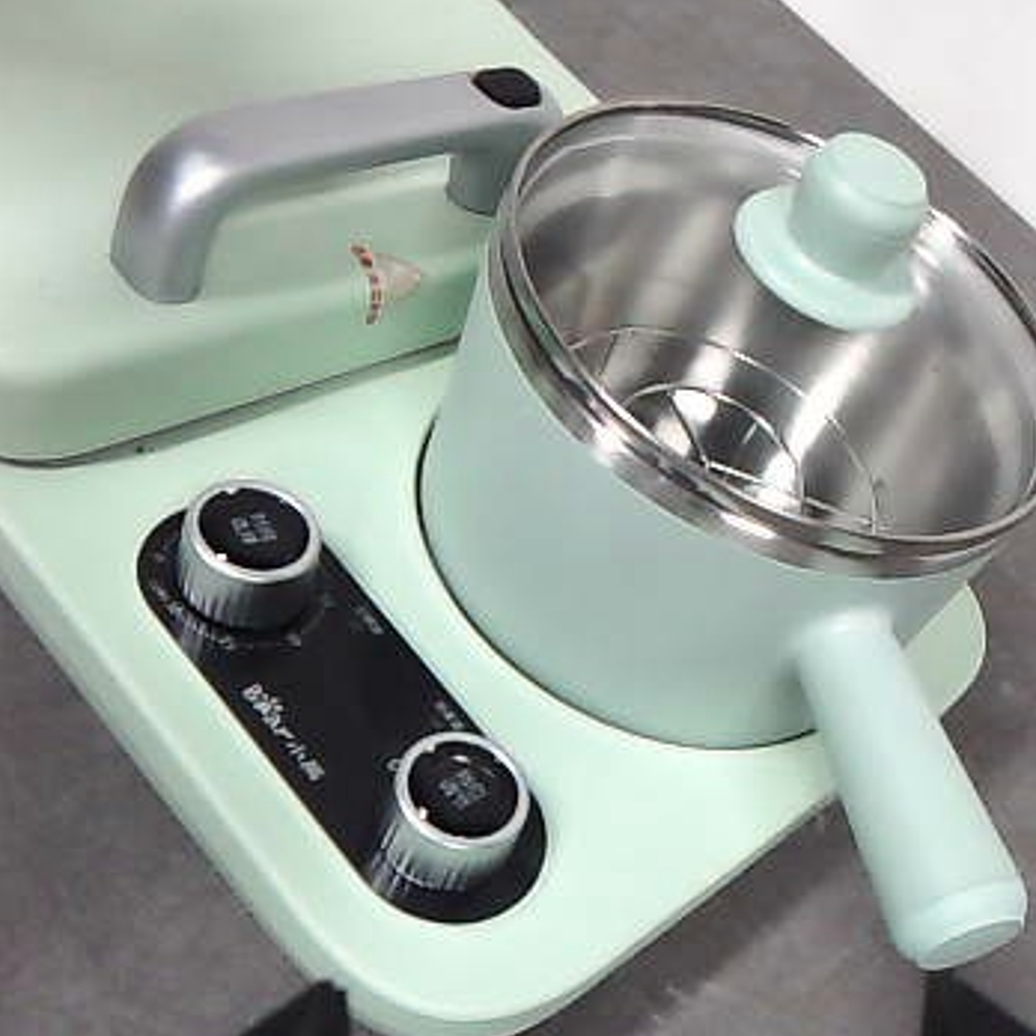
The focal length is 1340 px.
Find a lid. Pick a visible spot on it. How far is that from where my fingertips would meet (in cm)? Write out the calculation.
Where the fingertips would meet: pixel (644, 1023), depth ≈ 12.3 cm
Lid: pixel (739, 406), depth ≈ 40.5 cm
Ahead = object depth - fingertip depth = 40.5 - 12.3 = 28.2 cm
Right of the fingertips ≈ 3.1 cm
Down from the fingertips ≈ -11.9 cm
Distance = sqrt(ahead^2 + right^2 + down^2) = sqrt(28.2^2 + 3.1^2 + (-11.9)^2) = 30.8 cm
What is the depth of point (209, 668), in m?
0.328
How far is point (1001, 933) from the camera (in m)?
0.296
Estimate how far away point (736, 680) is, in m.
0.343
